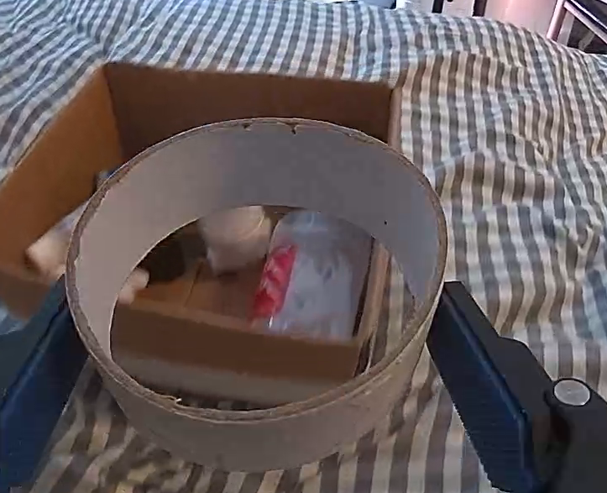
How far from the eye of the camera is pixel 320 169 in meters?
0.129

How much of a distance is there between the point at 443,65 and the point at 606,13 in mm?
1290

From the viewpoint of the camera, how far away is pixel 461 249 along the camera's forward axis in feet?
1.211

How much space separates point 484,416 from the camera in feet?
0.271

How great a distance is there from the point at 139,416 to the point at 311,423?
0.105 feet

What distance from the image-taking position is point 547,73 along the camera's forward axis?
52.1cm

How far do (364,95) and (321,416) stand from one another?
275 mm

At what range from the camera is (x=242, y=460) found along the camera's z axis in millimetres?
95

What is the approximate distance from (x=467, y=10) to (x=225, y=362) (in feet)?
6.122

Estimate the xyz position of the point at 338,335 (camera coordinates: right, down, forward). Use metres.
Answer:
(0.020, 0.050, 0.285)

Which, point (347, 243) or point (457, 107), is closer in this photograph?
point (347, 243)

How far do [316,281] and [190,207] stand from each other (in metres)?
0.163

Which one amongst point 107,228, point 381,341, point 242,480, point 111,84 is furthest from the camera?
point 111,84

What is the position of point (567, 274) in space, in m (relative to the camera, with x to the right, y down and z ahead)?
(0.197, 0.028, 0.354)

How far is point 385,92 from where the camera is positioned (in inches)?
12.71

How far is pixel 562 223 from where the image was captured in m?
0.376

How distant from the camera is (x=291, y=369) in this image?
0.237 meters

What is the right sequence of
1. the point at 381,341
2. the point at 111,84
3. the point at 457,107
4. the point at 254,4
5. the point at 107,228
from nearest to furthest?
the point at 107,228 < the point at 381,341 < the point at 111,84 < the point at 457,107 < the point at 254,4

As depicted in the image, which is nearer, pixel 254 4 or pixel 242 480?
pixel 242 480

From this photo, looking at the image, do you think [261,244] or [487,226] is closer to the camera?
[261,244]

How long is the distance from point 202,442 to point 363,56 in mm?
509

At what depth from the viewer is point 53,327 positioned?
0.286ft

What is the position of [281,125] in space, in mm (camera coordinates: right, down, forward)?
(-5, -29, 122)
